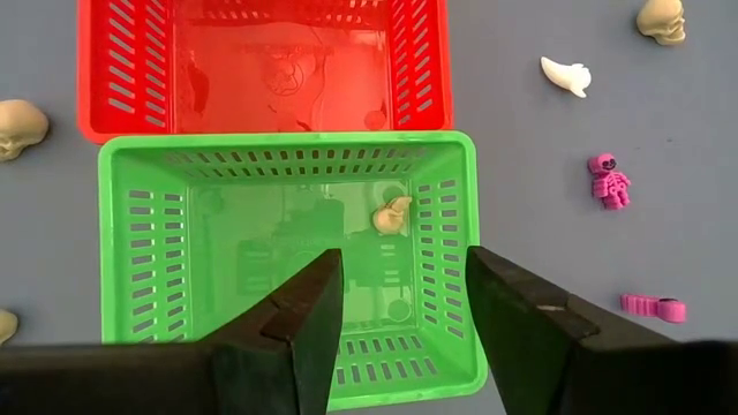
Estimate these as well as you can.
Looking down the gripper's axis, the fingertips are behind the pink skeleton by 12.1 cm.
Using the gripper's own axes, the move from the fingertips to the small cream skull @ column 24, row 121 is 17.6 cm to the left, 3.2 cm up and 8.7 cm forward.
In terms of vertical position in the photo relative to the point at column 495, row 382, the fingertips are further up.
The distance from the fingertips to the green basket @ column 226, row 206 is 12.9 cm.
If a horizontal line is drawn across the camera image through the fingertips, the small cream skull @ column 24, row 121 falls above it.
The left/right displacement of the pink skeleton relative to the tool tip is 13.8 cm to the right.
